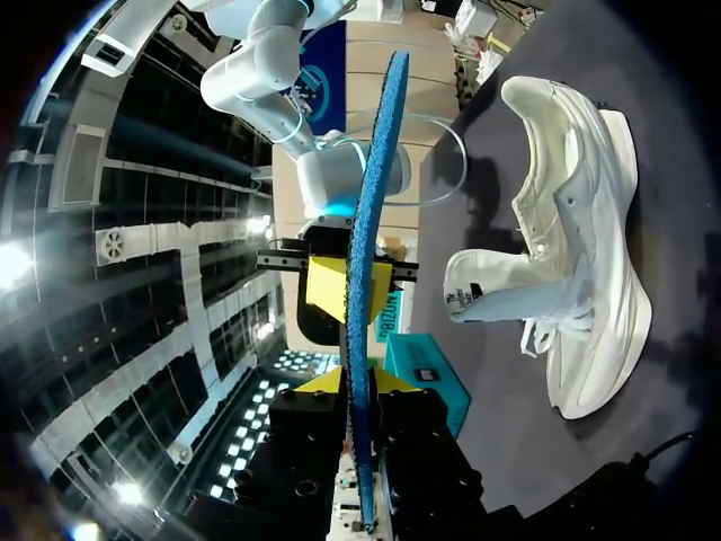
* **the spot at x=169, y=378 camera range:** 3.75 meters
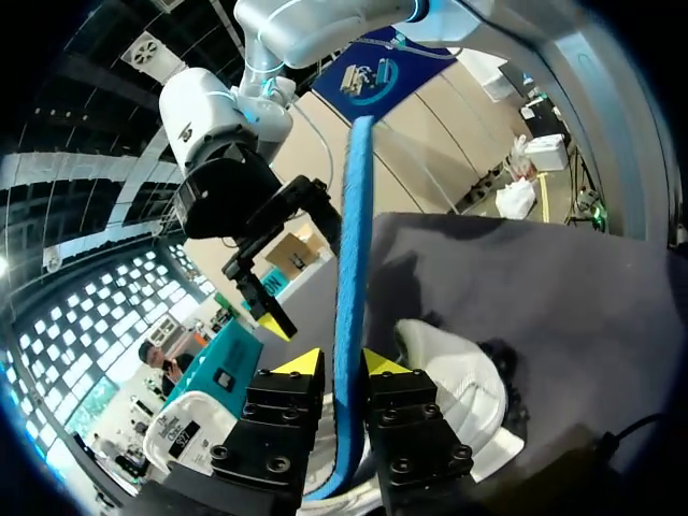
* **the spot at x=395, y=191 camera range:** 2.02 meters
